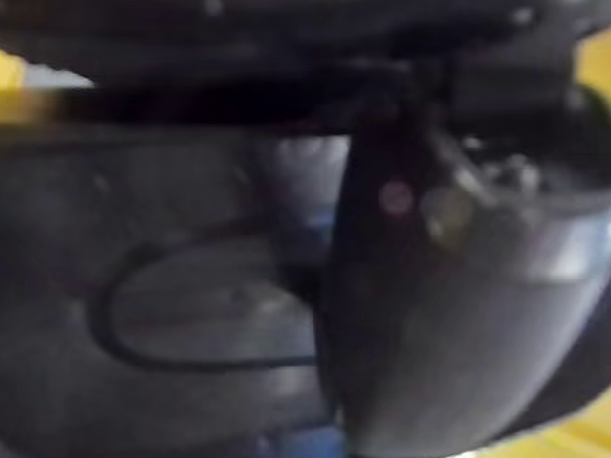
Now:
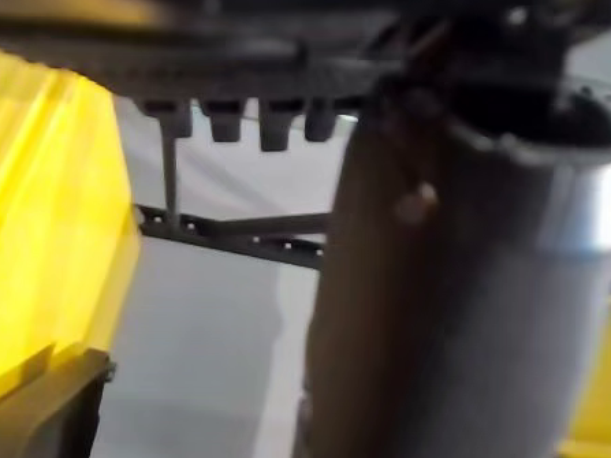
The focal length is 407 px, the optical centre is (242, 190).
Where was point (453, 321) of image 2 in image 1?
moved
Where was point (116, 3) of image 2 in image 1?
moved
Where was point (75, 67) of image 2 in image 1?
on the gripper
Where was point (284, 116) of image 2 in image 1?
moved
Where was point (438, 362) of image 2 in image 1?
moved
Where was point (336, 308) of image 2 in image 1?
on the gripper
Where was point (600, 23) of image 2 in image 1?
on the gripper
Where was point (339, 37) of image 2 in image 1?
on the gripper
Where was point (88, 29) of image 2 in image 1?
on the gripper
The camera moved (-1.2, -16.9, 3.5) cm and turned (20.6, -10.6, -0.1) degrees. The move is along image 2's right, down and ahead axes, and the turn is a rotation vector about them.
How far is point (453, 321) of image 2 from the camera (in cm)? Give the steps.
Match in image 1: it moved, so can't triangulate
Estimated depth ≈ 6.2 cm
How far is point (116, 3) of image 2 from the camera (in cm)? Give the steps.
Match in image 1: it moved, so can't triangulate
Estimated depth ≈ 5.2 cm
